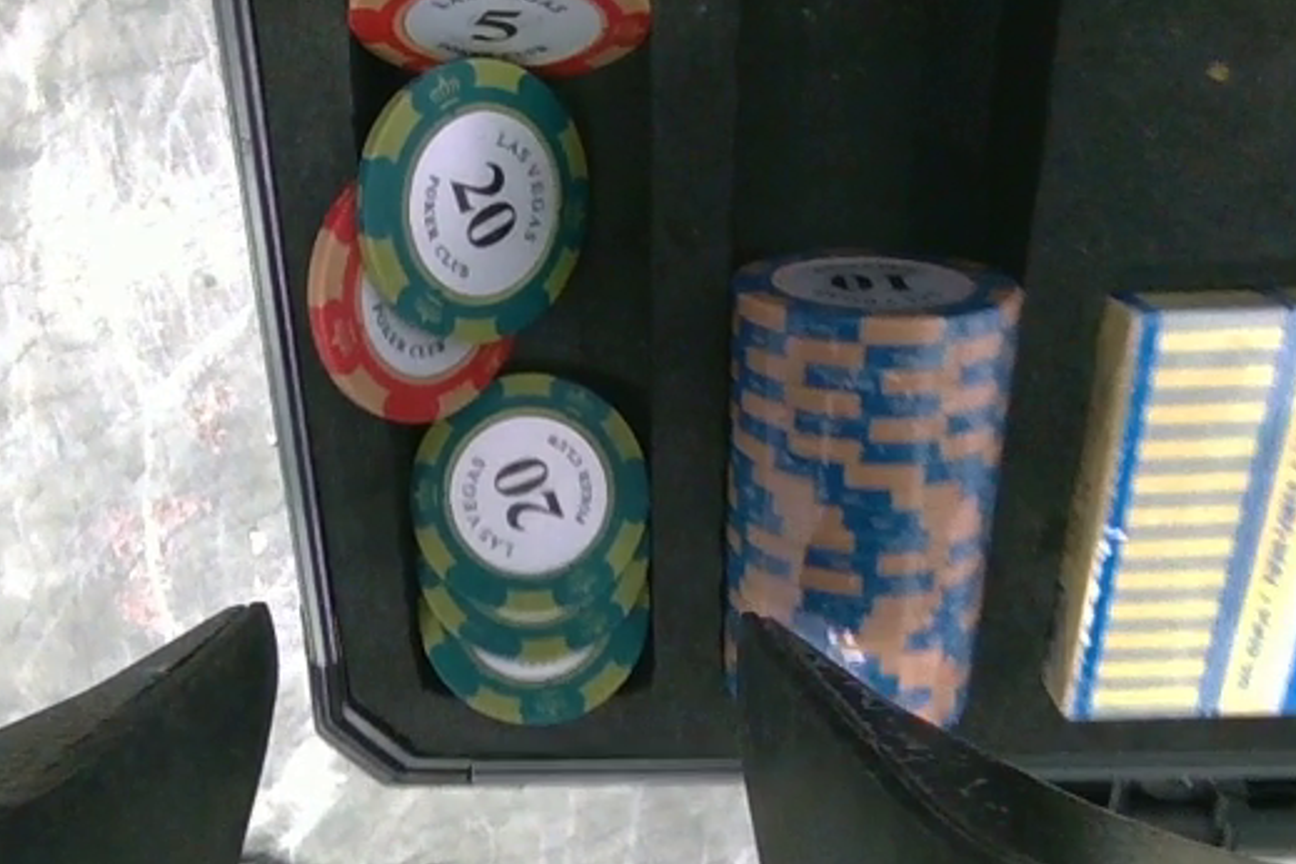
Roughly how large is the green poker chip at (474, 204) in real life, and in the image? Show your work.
Actual span ~ 3.9 cm
Edges: (474, 58), (474, 343)
Span in pixels = 343 - 58 = 285 px
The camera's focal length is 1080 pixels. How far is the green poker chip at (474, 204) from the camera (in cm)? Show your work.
Depth = focal length * actual span / span in pixels = 1080 * 3.9 / 285 = 14.8 cm
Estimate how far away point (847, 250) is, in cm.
16.9
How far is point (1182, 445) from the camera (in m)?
0.15
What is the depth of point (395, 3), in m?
0.13
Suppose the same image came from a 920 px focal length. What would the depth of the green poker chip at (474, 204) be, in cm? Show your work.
Depth = focal length * actual span / span in pixels = 920 * 3.9 / 285 = 12.6 cm
